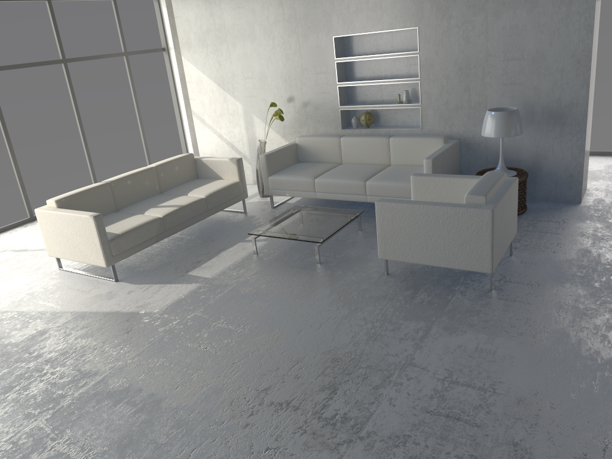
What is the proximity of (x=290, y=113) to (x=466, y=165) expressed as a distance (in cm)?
211

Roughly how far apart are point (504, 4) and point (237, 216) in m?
3.22

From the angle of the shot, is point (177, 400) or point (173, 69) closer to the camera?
point (177, 400)

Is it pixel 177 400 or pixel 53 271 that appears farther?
pixel 53 271

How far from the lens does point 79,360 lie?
3.28 m

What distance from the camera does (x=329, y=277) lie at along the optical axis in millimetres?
3996

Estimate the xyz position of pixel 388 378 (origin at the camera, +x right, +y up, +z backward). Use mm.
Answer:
(430, -780, -2772)

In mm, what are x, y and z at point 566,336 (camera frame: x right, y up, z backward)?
(1446, -596, -2944)

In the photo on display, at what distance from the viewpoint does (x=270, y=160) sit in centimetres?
561

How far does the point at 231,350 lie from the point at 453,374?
129 centimetres

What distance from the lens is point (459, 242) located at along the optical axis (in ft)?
11.3

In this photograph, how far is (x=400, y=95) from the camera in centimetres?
563

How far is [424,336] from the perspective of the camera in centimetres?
311

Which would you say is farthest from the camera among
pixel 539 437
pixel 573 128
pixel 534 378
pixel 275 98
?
pixel 275 98

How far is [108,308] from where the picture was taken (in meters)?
3.91

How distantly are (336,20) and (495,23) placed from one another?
1.60 meters

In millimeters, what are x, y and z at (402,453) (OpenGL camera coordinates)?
(415, -963, -2280)

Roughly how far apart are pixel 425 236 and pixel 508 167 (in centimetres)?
188

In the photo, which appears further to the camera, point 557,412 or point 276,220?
point 276,220

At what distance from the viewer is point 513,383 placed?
2626 millimetres

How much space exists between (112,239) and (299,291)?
1.62m

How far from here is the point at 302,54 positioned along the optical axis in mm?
5826

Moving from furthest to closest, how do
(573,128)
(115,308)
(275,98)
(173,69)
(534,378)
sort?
(173,69) > (275,98) > (573,128) > (115,308) > (534,378)
